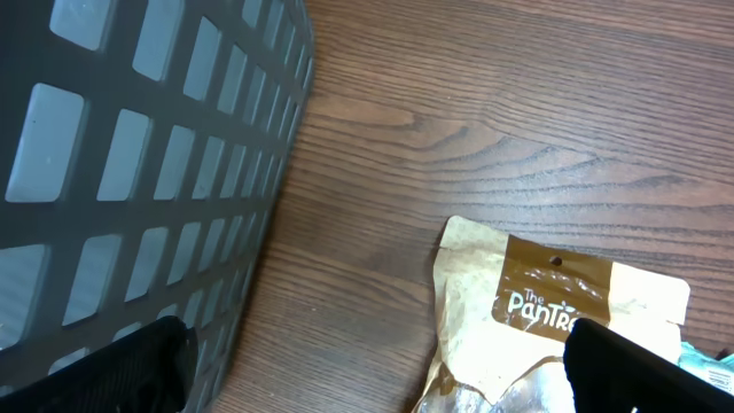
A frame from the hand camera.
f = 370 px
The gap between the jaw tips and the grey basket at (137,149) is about 3.5 in.
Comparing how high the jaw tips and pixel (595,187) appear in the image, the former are lower.
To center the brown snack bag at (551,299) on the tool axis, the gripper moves 4.6 in right and 3.3 in down.
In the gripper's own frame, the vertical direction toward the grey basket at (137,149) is up.
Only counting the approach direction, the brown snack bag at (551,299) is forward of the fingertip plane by 4.6 in.
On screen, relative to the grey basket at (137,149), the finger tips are lower.
